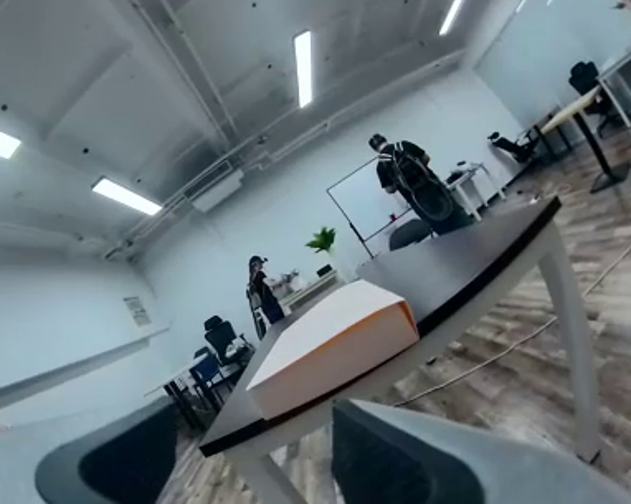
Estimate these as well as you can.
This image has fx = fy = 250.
| pixel [162, 374] distance from viewpoint (meters) | 3.25 |
| depth reading for pixel [131, 81] (meters) | 1.96 |
| viewer distance to the folder at [332, 339] (meters) | 0.33 |
| depth at pixel [94, 248] (meters) | 3.09 |
